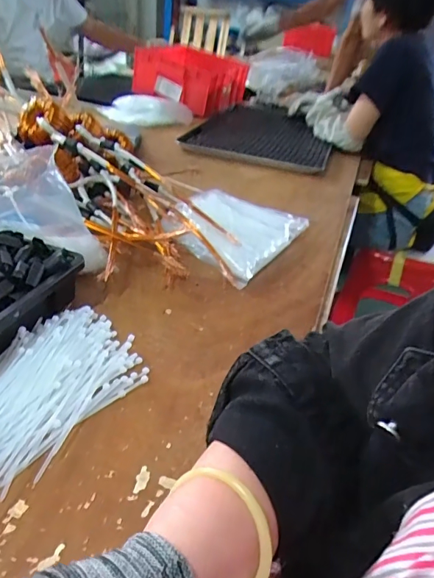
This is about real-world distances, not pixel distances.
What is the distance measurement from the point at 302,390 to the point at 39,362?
0.921ft

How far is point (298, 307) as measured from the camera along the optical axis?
0.612m

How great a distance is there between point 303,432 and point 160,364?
24.4 cm

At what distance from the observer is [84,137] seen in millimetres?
733

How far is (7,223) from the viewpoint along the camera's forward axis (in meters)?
0.531

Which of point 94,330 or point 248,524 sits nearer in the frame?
point 248,524

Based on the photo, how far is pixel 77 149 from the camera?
659mm

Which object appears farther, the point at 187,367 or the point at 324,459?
the point at 187,367

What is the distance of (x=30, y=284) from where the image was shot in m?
0.469

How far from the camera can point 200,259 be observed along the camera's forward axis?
2.204ft

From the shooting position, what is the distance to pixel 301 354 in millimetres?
316

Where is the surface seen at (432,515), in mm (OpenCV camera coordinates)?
(104, 110, 207)

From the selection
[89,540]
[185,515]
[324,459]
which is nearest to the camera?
[185,515]

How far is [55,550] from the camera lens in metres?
0.317

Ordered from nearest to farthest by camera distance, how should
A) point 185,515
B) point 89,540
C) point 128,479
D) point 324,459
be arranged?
point 185,515, point 324,459, point 89,540, point 128,479

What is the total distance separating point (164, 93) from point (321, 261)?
3.038ft

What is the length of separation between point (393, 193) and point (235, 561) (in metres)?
1.367

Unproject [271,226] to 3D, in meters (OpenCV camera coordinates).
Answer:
(0.095, -0.109, 0.741)

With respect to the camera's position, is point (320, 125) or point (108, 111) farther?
point (320, 125)

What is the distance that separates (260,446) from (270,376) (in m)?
0.053

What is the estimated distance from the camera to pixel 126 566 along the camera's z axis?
187 mm

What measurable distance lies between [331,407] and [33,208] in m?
0.412

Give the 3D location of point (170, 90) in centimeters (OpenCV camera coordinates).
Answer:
(-14.6, -61.8, 133.4)
